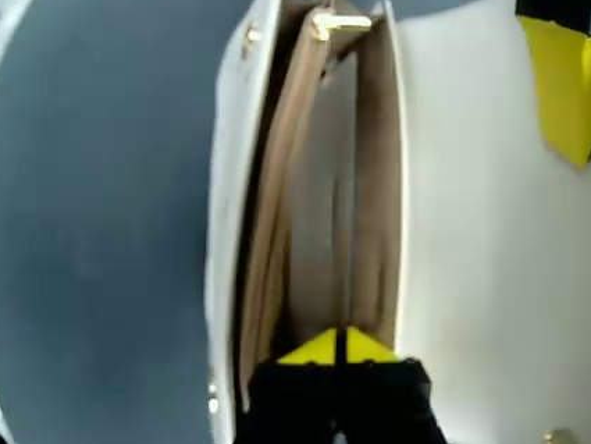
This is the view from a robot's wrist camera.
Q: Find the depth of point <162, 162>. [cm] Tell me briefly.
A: From the lens, point <162, 162> is about 19.3 cm away.
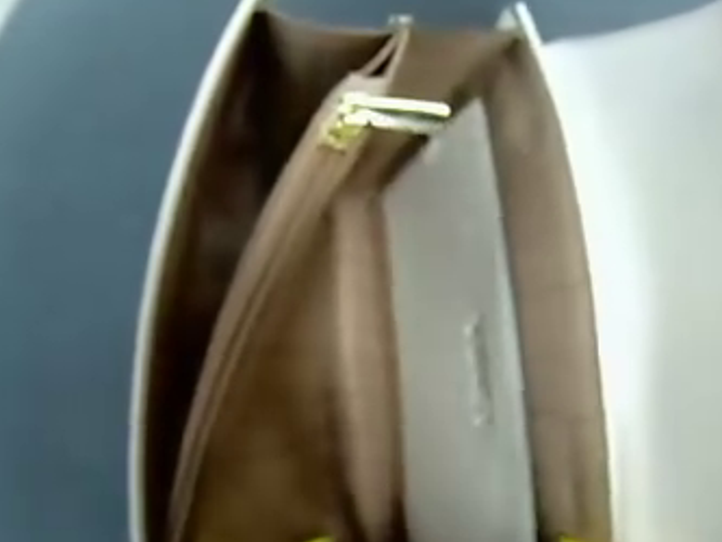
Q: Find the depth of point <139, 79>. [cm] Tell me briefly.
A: From the lens, point <139, 79> is about 22.7 cm away.
